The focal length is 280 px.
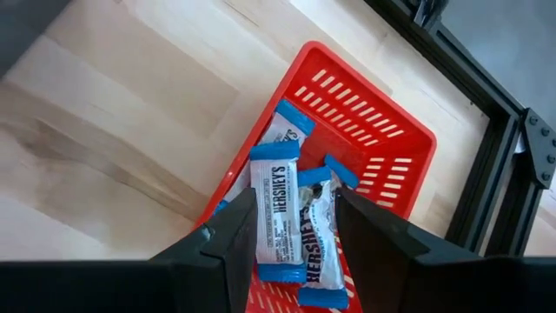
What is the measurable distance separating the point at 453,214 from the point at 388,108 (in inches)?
5.97

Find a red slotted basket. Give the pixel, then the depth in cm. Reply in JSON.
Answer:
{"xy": [373, 143], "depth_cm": 22.2}

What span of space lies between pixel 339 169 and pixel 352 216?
133mm

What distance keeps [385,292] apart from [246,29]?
19.9cm

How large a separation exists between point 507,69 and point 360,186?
22.3 centimetres

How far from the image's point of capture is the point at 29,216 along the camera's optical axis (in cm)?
16.1

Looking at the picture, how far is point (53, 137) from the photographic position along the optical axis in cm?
16.8

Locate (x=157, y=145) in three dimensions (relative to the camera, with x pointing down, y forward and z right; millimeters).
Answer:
(-5, 187, -79)

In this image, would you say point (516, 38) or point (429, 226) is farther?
point (516, 38)

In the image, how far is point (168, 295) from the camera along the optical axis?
1.38 inches

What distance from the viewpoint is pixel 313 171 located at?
0.20m

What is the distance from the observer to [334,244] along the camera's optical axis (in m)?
0.18

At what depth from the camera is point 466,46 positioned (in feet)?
0.91

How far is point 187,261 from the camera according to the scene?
55mm

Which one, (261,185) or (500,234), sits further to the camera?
(500,234)

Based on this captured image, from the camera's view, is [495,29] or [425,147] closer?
[425,147]

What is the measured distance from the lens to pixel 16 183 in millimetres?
161

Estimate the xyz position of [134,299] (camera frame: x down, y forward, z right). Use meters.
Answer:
(0.018, 0.035, -0.018)
